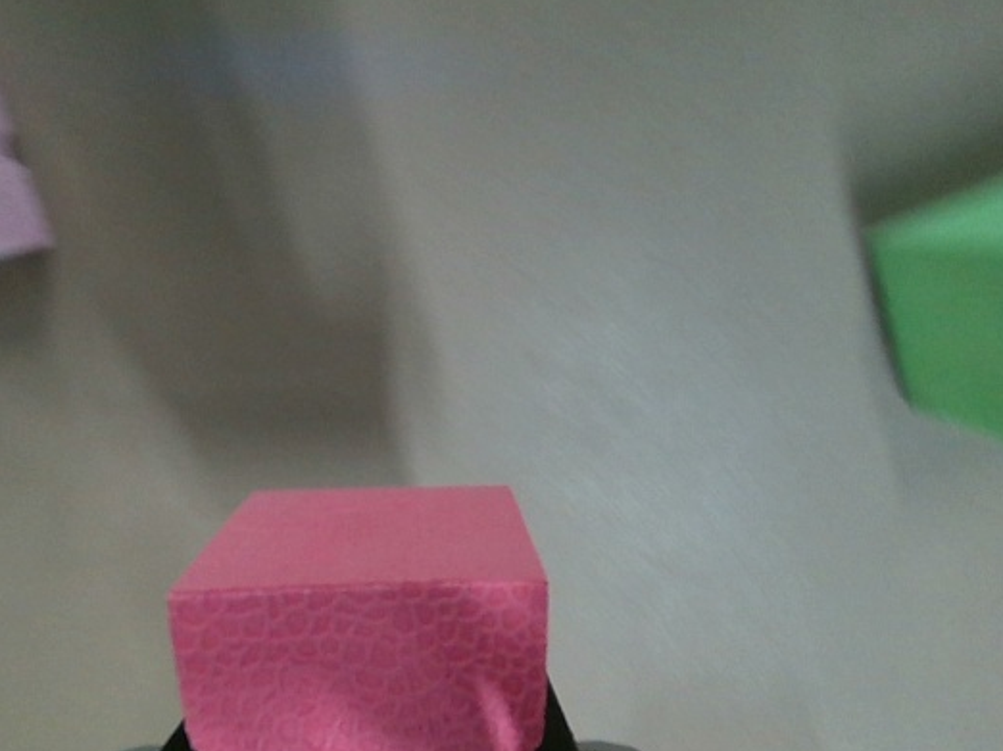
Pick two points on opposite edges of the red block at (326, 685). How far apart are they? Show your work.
True size: about 5.7 cm
Edges: (181, 685), (544, 685)
Apparent size = 544 - 181 = 363 px
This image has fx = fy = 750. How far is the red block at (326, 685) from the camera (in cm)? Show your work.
Distance from the camera = focal length * true size / apparent size = 750 * 5.7 / 363 = 11.8 cm
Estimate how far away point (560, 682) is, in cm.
27.4
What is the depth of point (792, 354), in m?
0.240
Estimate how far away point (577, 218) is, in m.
0.225
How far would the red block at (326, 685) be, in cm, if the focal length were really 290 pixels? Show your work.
Distance from the camera = focal length * true size / apparent size = 290 * 5.7 / 363 = 4.6 cm
